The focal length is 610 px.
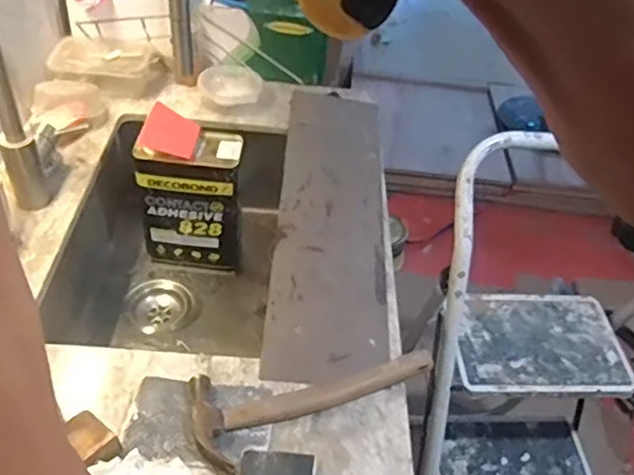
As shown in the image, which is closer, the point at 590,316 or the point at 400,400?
the point at 400,400

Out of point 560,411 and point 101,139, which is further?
point 560,411

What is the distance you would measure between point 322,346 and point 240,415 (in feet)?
0.478

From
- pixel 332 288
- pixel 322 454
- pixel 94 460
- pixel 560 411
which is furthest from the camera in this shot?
pixel 560 411

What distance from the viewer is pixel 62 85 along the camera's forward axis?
102.7cm

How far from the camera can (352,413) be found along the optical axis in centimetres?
69.4

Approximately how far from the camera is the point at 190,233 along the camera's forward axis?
1.073m

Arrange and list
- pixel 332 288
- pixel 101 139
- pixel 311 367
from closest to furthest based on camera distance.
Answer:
pixel 311 367
pixel 332 288
pixel 101 139

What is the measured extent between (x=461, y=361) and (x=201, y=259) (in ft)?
1.615

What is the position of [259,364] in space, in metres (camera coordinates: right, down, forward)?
(-0.069, 0.152, 0.730)

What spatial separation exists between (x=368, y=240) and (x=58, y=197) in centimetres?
46.7

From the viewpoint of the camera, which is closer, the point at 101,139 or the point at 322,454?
the point at 322,454

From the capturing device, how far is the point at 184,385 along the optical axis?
69.5cm

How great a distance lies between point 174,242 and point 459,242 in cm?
50.3

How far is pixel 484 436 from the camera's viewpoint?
3.769 ft

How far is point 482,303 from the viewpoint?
1093mm

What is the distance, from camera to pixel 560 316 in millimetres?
1083

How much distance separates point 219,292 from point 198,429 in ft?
1.614

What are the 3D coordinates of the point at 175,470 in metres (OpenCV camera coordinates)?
(-0.143, 0.236, 0.619)

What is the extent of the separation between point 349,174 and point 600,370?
0.529 metres

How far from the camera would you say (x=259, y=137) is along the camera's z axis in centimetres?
111.9

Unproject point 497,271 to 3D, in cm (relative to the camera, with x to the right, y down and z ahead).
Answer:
(66.4, 12.7, 223.9)

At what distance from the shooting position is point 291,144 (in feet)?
3.550
